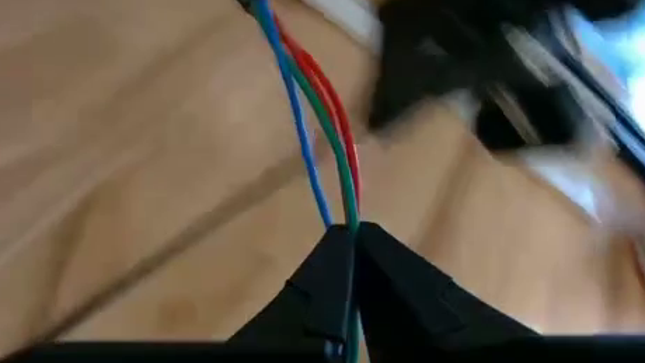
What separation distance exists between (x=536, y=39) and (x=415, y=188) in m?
0.172

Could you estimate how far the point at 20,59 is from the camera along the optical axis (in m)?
0.250

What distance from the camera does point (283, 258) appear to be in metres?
0.280

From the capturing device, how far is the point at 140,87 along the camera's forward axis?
281 mm

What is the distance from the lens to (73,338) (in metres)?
0.213

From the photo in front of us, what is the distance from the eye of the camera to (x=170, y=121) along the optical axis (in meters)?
0.281

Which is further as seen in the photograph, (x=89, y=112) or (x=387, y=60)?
(x=89, y=112)

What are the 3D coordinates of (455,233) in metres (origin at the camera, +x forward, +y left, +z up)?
(0.366, -0.106, -0.041)

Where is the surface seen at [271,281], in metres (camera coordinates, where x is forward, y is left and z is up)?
(0.271, 0.030, -0.059)

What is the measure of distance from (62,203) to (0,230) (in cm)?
2.9

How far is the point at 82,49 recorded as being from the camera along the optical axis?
10.68 inches

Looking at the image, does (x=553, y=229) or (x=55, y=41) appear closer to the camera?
(x=55, y=41)

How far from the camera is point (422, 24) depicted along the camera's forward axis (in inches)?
7.71

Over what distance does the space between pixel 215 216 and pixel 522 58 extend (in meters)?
0.186

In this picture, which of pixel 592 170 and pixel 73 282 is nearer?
pixel 73 282

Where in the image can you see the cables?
[330, 129]

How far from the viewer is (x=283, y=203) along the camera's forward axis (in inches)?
11.68

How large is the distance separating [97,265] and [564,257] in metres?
0.390
